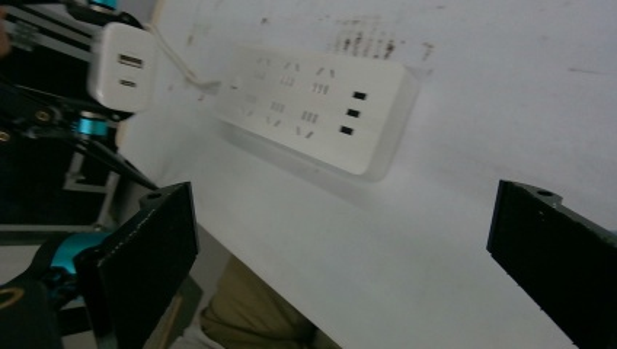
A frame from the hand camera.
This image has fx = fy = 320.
Q1. What is the depth value of pixel x=309, y=114?
A1. 10.6 inches.

Q2. Estimate how far from the lens pixel x=486, y=287 is.
A2. 7.7 inches.

Q3. Tell me how far into the scene pixel x=479, y=19 sits, measured from the camera.
A3. 8.7 inches.

Q4. pixel x=454, y=223 vs pixel x=299, y=124, which is further away
A4. Pixel x=299, y=124.

Q5. How far is pixel x=592, y=213 from me, looking through this camera?
A5. 6.7 inches.

Q6. Pixel x=309, y=114 from pixel x=592, y=213, distance?
A6. 7.7 inches.

